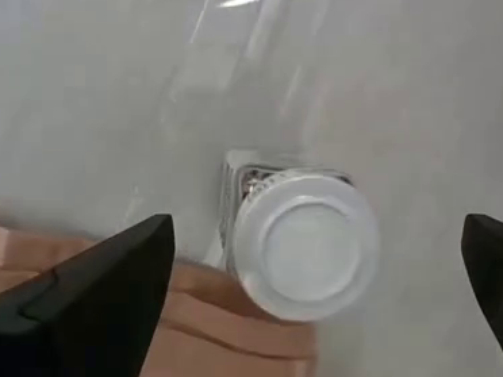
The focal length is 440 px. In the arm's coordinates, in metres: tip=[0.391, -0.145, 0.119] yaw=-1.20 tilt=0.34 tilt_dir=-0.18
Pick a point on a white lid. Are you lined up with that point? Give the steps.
White lid: pixel (304, 238)
Going straight down, the gripper lands at: (307, 223)
Error right in the image: about -0.001 m
Error up in the image: about -0.005 m
Image right, in the arm's axes = (cos(yaw), sin(yaw)) = (cos(-1.20), sin(-1.20)) = (0.362, -0.932)
Image up, in the arm's axes = (-sin(yaw), cos(yaw)) = (0.932, 0.362)
Move = error right * image right + error up * image up = -0.001 * (0.362, -0.932) + (-0.005) * (0.932, 0.362) = (-0.005, -0.001) m
Goal = tip + move = (0.391, -0.145) + (-0.005, -0.001) = (0.386, -0.146) m
Length of the move = sqrt((-0.005)^2 + (-0.001)^2) = 0.005 m
Lined up (within 0.02 m)? 0.005 < 0.02, so yes
